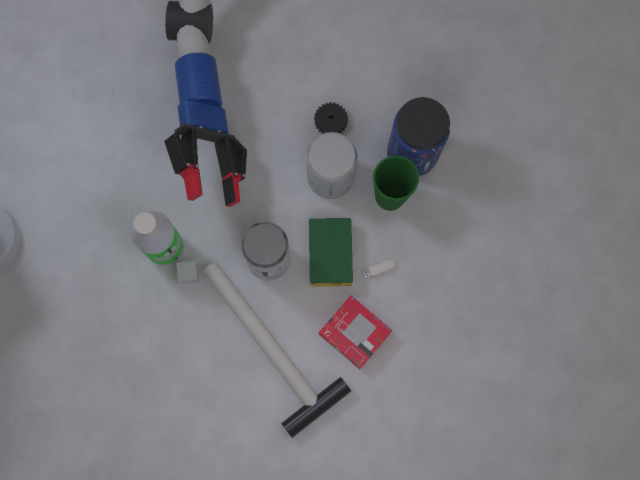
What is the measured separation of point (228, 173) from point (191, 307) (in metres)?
0.21

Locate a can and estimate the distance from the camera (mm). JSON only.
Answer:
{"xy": [266, 251], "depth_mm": 1246}

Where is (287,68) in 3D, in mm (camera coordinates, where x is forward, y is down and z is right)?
(1431, -274, -52)

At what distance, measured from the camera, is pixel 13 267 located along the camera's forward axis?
1.36m

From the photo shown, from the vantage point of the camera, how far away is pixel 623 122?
141.4cm

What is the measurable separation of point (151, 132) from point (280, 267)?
32.0 centimetres

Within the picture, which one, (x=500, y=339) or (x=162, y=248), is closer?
(x=162, y=248)

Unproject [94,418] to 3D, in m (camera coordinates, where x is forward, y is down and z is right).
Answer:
(1.318, 0.263, -0.332)

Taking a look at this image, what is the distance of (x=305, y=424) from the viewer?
4.252 ft

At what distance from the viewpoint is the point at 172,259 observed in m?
1.34

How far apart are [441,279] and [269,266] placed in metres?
0.28

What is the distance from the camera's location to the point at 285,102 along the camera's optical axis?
4.655ft

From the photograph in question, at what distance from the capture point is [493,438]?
1.31 metres

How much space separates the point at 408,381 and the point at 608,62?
605mm

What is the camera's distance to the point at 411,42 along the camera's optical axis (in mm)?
1440

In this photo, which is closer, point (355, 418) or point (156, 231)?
point (156, 231)

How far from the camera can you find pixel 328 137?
129.2cm

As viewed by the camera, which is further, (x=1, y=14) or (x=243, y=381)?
(x=1, y=14)
